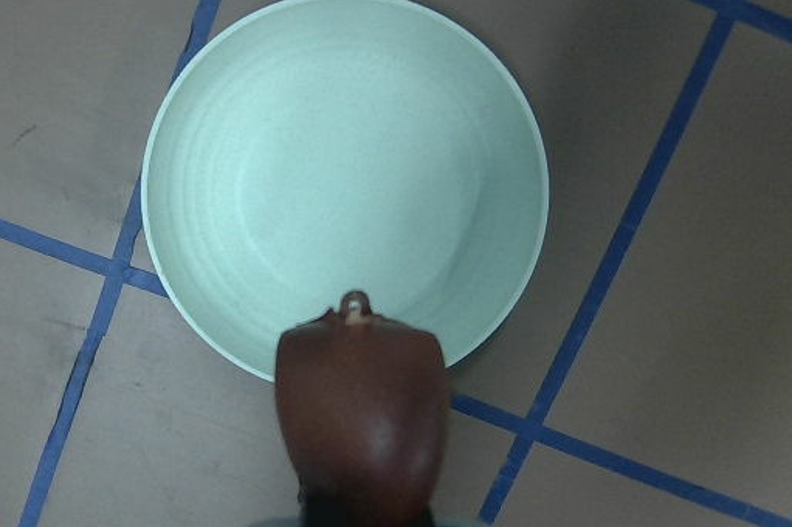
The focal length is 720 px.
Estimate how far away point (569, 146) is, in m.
0.37
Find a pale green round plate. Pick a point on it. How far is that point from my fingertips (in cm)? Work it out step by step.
Where the fingertips would meet: at (355, 489), depth: about 16.0 cm
Pale green round plate: at (346, 144), depth: about 37.0 cm
Ahead = object depth - fingertip depth = 37.0 - 16.0 = 21.0 cm
Right of the fingertips: about 1.1 cm
Down from the fingertips: about -10.1 cm
Total distance = sqrt(ahead^2 + right^2 + down^2) = sqrt(21.0^2 + 1.1^2 + (-10.1)^2) = 23.3 cm
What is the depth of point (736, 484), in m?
0.39
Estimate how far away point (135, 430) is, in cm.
40.6
